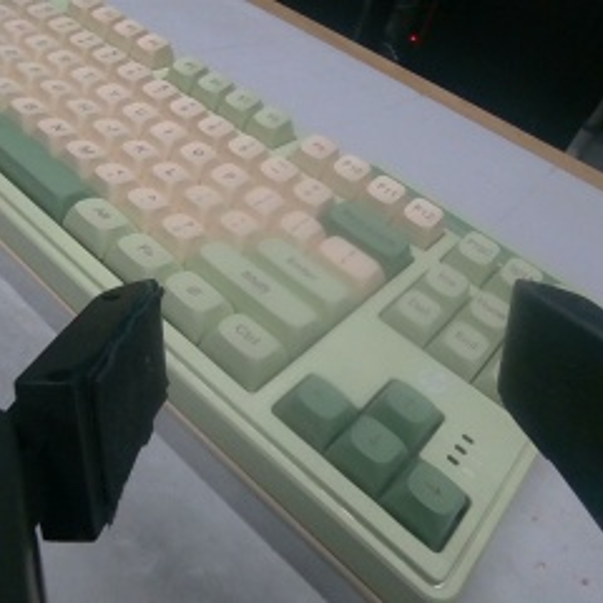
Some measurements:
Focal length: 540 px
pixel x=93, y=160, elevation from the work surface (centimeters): 2.9
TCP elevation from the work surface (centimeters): 7.4
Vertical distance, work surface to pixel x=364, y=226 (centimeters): 3.4
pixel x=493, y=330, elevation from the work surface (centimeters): 3.3
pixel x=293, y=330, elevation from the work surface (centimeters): 2.9
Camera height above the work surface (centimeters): 14.8
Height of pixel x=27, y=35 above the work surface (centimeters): 3.0
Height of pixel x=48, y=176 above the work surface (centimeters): 2.8
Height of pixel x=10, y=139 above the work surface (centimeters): 2.8
